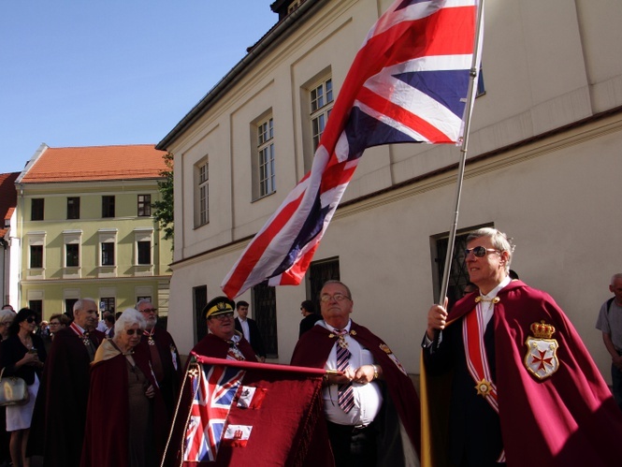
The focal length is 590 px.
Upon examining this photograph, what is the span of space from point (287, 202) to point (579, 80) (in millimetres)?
4788

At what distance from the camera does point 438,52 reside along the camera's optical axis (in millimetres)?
3916

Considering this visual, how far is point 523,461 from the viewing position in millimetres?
2816

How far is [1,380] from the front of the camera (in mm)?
6490

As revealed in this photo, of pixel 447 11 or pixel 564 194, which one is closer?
pixel 447 11

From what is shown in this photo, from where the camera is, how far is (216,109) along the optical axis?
17117mm

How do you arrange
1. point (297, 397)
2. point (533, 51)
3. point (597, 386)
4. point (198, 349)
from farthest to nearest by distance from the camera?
1. point (533, 51)
2. point (198, 349)
3. point (297, 397)
4. point (597, 386)

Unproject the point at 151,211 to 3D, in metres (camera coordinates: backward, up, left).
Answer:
(-41.84, 1.53, 11.38)

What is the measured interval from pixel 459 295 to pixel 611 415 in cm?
591

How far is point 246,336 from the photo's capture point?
9.80 metres

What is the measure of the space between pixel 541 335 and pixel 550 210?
4.84 m

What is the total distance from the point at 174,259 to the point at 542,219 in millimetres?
14612

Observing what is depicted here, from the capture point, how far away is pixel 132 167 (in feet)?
143

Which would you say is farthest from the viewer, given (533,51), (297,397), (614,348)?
(533,51)

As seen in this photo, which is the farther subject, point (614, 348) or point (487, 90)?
point (487, 90)

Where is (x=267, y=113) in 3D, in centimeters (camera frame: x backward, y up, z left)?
(-1470, 299, 107)

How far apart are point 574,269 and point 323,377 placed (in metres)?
4.40

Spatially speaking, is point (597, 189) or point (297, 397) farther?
point (597, 189)

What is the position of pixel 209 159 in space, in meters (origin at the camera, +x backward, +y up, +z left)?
(-17.58, 2.21, 3.02)

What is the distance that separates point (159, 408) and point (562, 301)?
485cm

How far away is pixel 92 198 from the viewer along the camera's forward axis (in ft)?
137

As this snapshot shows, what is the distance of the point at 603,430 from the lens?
109 inches

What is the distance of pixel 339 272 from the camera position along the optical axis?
450 inches
